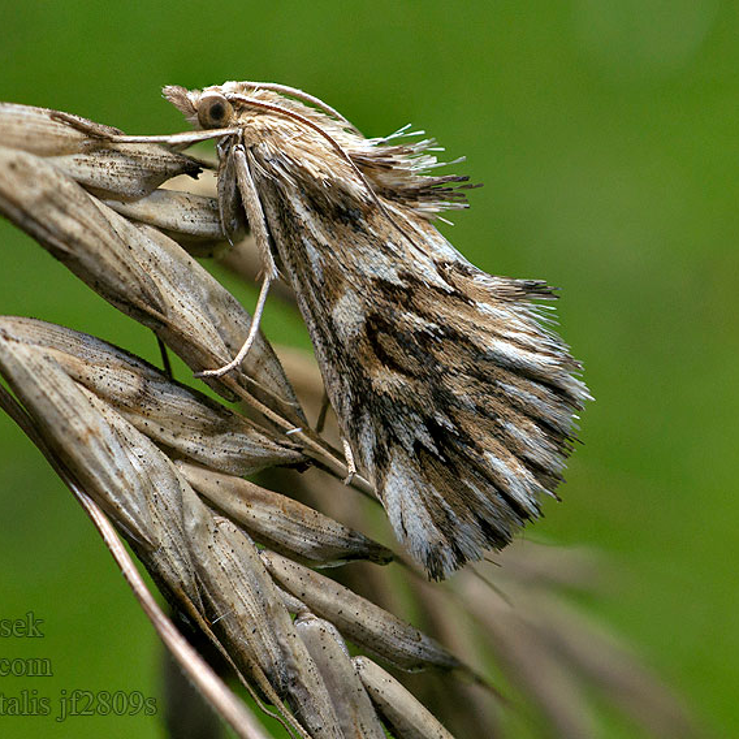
From the viewpoint of this photo, the dried seed husk located at (x=119, y=259) is 1 inch away.
The photo places the moth at a depth of 1 inch.
The camera sees point (x=269, y=445) at a depth of 1 inch.
The estimated depth of point (x=202, y=357) from the camera is 1 inch.
Point (x=212, y=121) has a depth from the camera of 1 inch.
